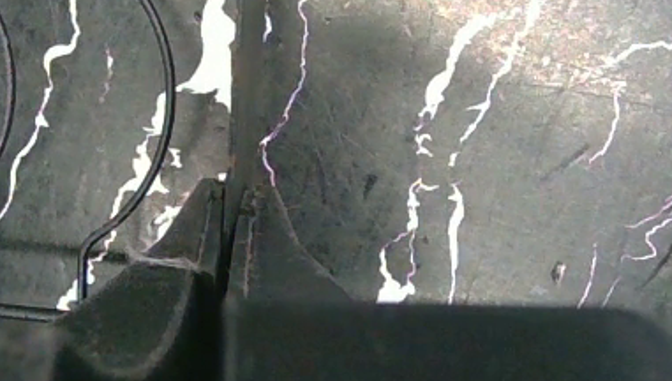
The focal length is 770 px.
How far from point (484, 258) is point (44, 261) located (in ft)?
0.35

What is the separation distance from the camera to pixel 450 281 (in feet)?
0.61

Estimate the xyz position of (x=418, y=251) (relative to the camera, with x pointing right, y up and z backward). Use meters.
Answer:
(0.019, -0.014, -0.184)

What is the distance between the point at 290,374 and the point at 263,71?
0.15m

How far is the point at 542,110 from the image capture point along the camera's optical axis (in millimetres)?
177

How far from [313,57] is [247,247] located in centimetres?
7.7

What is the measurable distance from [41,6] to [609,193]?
0.14 metres

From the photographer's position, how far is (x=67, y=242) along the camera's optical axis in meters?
0.18

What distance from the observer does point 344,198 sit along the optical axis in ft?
0.60

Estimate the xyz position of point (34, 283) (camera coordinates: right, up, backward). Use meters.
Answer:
(-0.075, -0.023, -0.187)

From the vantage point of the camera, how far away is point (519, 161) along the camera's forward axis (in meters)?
0.18

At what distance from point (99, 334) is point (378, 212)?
0.368 ft

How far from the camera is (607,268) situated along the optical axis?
18.4cm

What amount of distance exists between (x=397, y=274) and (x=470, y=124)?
0.128 feet

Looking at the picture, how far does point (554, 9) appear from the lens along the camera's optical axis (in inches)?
6.78

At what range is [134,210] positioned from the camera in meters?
0.18

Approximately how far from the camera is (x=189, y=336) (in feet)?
0.27

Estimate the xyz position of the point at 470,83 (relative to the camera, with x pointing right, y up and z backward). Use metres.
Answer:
(0.030, 0.025, -0.176)
